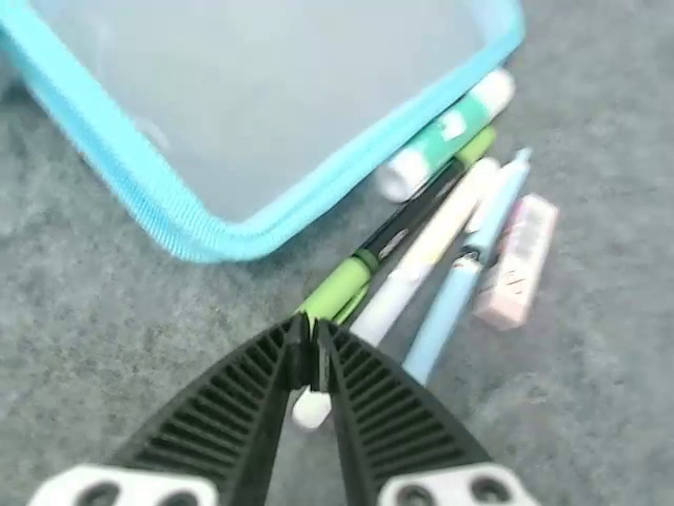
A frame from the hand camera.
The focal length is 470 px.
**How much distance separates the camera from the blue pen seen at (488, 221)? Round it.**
8 inches, roughly.

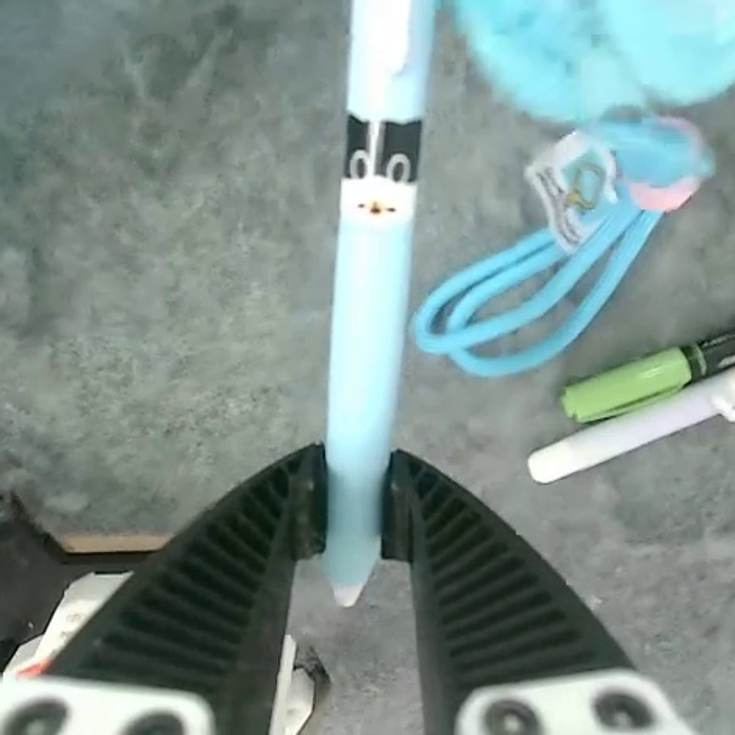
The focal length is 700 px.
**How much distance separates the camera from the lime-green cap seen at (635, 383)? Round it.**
9 inches, roughly.

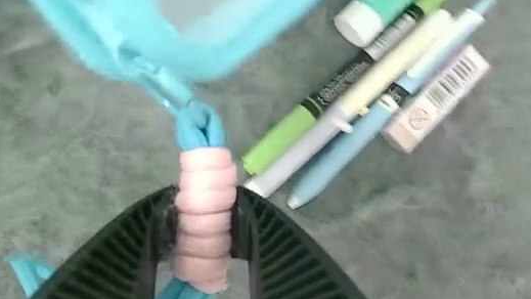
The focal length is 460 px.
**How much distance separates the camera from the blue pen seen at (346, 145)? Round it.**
9 inches, roughly.

